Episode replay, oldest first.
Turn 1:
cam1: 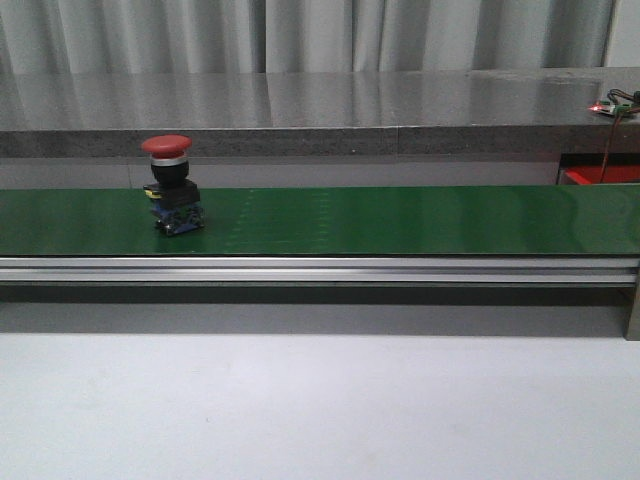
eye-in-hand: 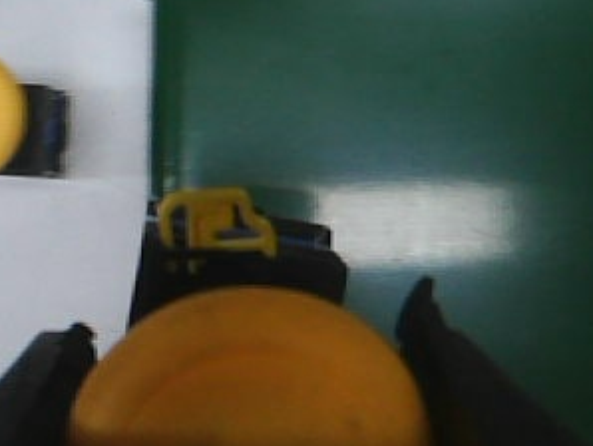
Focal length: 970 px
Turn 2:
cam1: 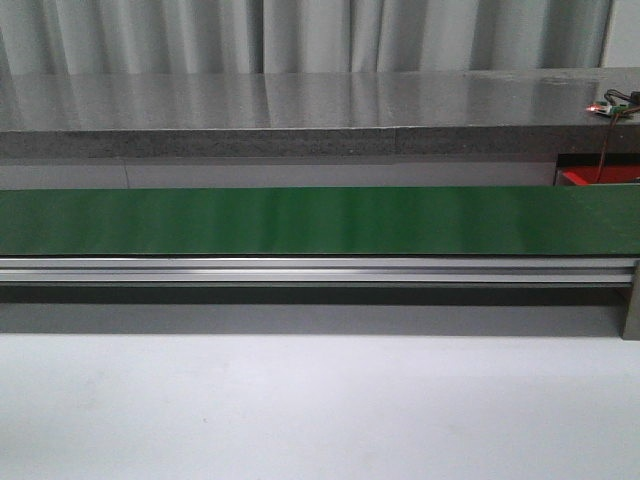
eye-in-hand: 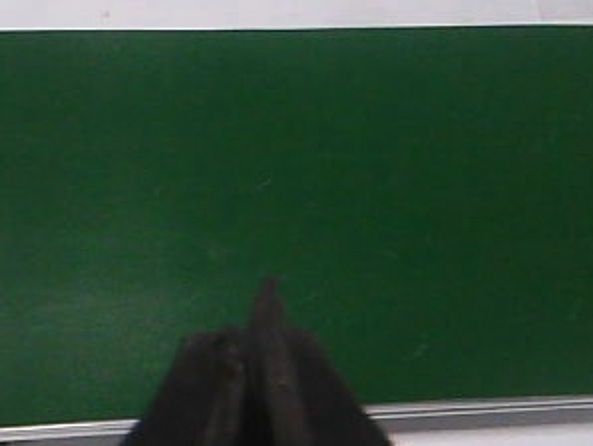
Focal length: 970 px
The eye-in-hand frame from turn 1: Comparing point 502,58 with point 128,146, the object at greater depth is point 128,146.
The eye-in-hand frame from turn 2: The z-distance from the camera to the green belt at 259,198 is 35.8 cm.
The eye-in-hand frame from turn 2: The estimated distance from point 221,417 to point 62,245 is 25.7 cm.
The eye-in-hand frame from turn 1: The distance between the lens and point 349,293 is 27.0 cm.
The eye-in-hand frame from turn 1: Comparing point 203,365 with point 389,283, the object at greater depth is point 389,283.
